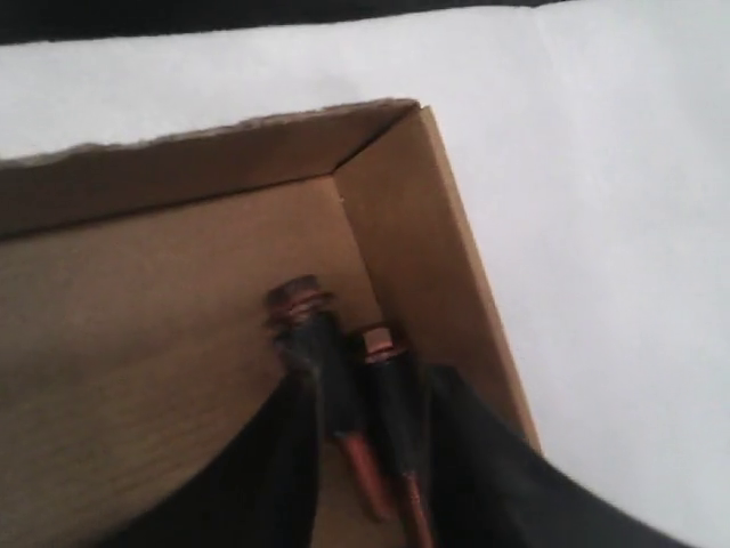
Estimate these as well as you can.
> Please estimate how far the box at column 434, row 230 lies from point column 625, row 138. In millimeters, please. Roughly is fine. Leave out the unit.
161
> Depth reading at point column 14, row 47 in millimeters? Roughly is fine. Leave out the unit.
147
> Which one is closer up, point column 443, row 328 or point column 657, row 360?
point column 443, row 328
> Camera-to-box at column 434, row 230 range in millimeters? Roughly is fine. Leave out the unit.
146
